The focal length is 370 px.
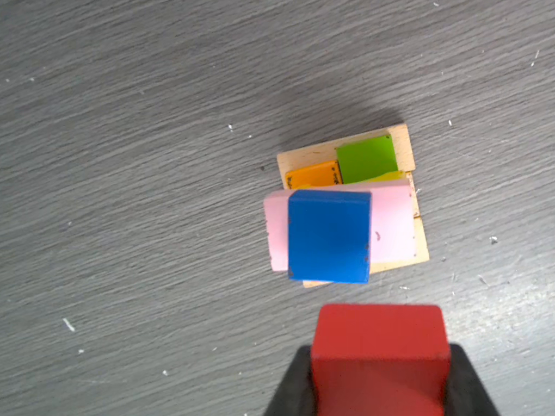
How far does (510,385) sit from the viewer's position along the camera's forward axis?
0.21 m

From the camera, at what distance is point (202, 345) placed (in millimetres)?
264

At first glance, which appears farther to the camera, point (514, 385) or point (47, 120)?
point (47, 120)

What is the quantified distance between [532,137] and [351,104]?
4.19 inches

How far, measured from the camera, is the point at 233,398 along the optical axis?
26.6 centimetres

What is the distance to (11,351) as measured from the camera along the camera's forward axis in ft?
0.99

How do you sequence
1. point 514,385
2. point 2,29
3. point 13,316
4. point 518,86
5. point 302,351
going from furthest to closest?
1. point 13,316
2. point 2,29
3. point 514,385
4. point 518,86
5. point 302,351

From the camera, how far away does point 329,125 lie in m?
0.21

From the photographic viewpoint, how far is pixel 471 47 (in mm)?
178

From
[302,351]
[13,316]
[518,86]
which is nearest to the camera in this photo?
[302,351]

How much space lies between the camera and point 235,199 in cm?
23.7

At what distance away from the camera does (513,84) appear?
0.17 metres

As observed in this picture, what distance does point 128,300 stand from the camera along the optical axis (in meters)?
0.27

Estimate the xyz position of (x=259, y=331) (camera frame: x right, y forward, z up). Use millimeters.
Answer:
(-8, 251, -71)

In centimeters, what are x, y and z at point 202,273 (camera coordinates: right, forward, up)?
(-4.3, 25.3, -3.6)

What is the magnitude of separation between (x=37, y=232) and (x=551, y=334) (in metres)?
0.32

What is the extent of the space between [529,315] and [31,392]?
0.33 metres

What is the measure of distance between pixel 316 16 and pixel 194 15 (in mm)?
71

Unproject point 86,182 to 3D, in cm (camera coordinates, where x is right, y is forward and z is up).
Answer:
(-11.1, 26.2, 1.7)

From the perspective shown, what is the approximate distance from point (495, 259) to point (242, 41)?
0.19 m

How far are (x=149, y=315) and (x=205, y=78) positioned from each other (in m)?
0.14

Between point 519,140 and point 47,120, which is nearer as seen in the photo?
point 519,140

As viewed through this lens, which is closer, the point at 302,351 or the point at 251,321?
the point at 302,351
